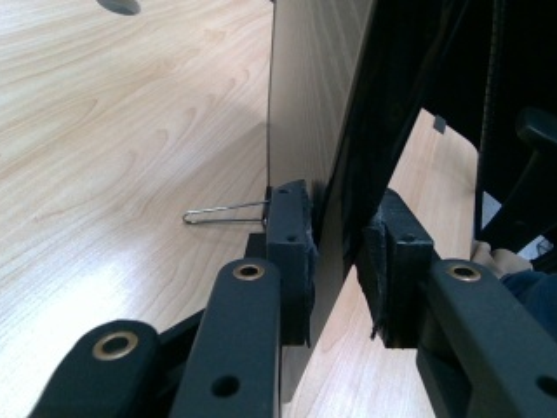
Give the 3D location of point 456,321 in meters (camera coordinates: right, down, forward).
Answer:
(0.030, 0.019, 0.062)

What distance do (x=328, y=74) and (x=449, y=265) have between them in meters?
0.052

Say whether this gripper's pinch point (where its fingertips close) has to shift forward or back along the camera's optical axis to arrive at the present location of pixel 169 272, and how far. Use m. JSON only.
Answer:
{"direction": "forward", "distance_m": 0.171}

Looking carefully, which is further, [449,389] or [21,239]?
[21,239]

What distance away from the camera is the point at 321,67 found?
9.9 cm

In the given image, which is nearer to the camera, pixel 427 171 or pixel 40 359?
pixel 40 359

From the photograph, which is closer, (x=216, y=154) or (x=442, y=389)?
(x=442, y=389)

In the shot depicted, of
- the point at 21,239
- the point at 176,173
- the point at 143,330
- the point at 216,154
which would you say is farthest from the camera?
the point at 216,154

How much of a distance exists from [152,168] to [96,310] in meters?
0.131

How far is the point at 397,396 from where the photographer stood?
29.6cm

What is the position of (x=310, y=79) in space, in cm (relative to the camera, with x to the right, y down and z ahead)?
(1.1, -4.4, 12.9)

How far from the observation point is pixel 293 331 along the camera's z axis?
85 mm

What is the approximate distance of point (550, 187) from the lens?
1.709ft

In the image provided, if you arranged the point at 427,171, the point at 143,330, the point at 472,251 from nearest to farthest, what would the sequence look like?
the point at 143,330 → the point at 472,251 → the point at 427,171

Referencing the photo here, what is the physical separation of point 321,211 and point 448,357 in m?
0.041

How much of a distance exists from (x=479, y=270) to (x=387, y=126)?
1.36 inches

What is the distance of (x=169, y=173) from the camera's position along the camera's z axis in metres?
0.335

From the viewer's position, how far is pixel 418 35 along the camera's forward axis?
0.198ft

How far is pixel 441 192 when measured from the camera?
49.2 cm

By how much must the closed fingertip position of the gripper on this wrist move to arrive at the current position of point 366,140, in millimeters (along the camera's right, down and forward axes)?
(3, -15, -38)

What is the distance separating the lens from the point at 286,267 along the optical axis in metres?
0.082

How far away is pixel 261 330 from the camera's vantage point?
6.0 centimetres

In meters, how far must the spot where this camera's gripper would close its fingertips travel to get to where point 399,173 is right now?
0.396

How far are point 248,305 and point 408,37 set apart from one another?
5.3 cm

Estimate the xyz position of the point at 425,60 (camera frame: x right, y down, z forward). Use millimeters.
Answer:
(25, -25, 63)

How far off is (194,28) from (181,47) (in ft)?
0.169

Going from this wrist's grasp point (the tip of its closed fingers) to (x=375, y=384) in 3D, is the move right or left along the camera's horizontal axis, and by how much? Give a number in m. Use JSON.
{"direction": "right", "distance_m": 0.062}
